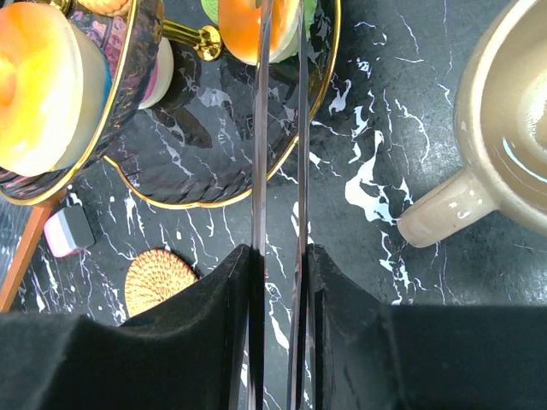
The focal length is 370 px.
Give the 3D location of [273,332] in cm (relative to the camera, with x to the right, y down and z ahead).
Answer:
(0.0, 10.0, 28.9)

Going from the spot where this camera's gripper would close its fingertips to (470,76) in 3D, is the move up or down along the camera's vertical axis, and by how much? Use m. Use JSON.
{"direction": "up", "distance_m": 0.064}

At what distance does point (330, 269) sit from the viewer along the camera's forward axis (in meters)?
0.110

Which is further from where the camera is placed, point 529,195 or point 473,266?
point 473,266

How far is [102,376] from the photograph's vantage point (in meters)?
0.041

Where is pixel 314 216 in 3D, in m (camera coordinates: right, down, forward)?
(0.029, 0.008, 0.255)

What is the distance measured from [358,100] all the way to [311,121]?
0.035 meters

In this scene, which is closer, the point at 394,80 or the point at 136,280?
the point at 394,80

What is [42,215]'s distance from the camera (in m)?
0.398

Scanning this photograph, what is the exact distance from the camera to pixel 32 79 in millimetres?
147

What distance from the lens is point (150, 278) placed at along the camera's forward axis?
347 mm

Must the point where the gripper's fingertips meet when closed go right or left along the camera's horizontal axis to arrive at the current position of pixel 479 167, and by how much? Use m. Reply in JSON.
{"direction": "right", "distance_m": 0.069}

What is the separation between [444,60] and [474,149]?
101mm

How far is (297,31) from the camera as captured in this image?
0.649 ft

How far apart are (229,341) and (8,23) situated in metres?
0.150

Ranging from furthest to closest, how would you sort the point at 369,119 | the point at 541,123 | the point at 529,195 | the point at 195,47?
the point at 195,47 > the point at 369,119 > the point at 541,123 > the point at 529,195

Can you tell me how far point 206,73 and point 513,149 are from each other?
215 mm

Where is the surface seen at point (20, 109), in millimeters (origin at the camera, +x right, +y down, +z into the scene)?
(-99, -37, 152)

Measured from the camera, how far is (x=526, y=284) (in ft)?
0.631

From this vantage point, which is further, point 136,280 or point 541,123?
point 136,280

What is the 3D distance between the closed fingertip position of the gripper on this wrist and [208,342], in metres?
0.077

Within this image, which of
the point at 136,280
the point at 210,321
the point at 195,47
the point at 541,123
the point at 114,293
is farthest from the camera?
the point at 114,293

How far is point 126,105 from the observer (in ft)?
0.460

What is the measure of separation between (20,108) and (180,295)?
0.113 meters

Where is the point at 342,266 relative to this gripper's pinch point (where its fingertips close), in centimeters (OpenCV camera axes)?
(4.5, 2.2, 10.0)

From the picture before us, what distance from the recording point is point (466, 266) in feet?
0.681

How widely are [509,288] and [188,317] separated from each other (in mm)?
193
